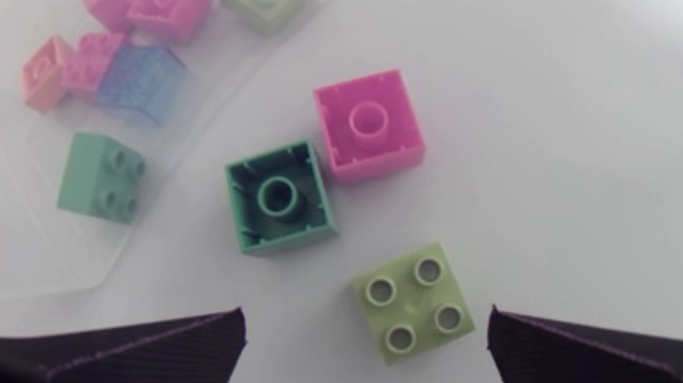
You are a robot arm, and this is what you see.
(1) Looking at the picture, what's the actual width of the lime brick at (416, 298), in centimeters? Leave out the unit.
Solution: 3.1
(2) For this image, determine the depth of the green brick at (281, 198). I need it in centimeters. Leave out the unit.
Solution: 13.4
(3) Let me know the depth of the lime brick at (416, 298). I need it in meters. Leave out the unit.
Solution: 0.121
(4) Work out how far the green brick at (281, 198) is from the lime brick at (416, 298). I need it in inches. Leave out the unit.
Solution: 2.2
